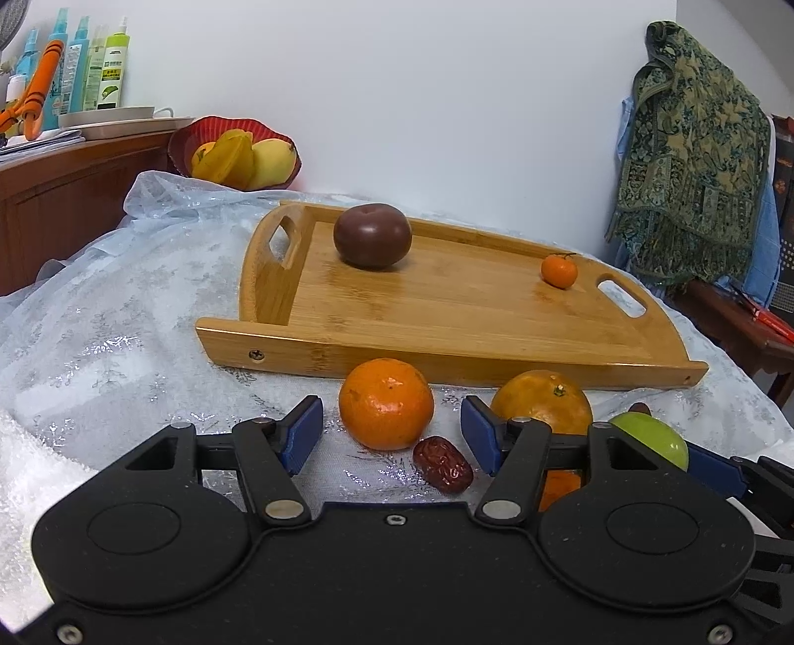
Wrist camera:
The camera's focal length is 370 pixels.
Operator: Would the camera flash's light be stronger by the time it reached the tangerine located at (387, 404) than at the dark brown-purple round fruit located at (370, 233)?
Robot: Yes.
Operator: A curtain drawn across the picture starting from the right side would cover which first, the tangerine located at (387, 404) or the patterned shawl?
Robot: The patterned shawl.
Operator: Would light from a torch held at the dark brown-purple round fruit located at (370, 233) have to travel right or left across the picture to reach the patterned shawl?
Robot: Right.
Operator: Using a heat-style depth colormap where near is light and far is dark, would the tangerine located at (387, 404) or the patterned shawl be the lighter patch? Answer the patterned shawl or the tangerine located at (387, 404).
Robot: The tangerine.
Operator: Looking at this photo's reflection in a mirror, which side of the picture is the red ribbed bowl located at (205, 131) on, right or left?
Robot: Right.
